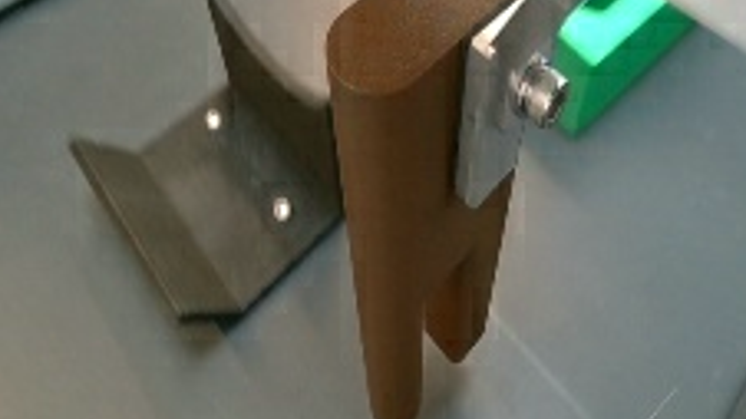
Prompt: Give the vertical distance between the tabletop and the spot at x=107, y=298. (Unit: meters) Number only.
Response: 0.000

